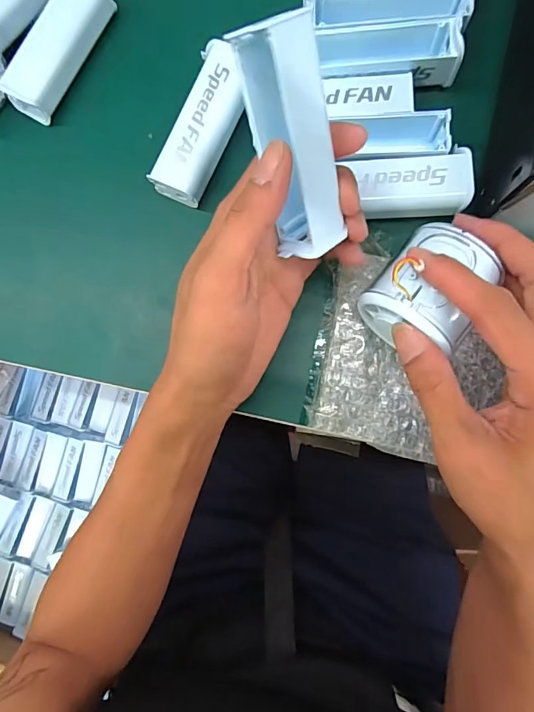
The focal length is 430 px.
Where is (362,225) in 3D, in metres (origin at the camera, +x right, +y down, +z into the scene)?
(0.051, -0.070, 0.228)

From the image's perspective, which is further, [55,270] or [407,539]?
[407,539]

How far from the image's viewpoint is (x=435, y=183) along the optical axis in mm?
255

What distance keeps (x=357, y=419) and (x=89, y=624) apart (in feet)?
0.719

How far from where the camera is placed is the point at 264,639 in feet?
1.158

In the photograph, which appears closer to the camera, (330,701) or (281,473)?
(330,701)

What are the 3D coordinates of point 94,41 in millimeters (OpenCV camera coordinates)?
(-127, -231, 303)

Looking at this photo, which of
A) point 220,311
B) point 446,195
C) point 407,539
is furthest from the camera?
point 407,539

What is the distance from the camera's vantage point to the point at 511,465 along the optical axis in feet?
0.640

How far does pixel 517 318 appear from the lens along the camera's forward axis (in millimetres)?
191

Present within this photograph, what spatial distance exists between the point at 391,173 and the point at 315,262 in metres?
0.071

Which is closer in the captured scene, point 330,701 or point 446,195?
point 446,195

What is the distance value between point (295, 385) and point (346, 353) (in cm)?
3.8

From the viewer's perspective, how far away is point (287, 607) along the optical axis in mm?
374

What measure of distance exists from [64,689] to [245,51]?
35.8cm

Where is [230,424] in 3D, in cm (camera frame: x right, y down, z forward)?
(-4.2, 7.8, 48.5)

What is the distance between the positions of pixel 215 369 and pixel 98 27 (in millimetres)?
281

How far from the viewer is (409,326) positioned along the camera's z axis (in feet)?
0.716

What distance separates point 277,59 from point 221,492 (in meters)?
0.415

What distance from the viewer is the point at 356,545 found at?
0.429 m

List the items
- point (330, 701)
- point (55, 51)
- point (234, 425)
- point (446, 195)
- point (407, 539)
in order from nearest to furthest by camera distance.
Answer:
point (446, 195) < point (55, 51) < point (330, 701) < point (407, 539) < point (234, 425)

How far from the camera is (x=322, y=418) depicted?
275 mm

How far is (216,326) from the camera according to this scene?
0.621 feet
